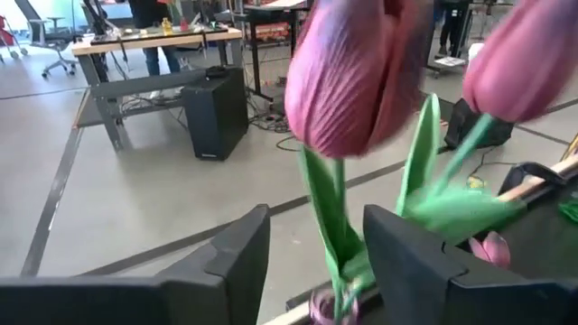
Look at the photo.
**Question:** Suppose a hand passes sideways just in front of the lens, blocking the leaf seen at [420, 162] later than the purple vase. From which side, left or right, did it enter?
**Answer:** Left.

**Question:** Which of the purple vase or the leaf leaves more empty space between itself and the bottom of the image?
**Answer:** The leaf.

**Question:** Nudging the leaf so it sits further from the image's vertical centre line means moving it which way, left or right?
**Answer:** Right.

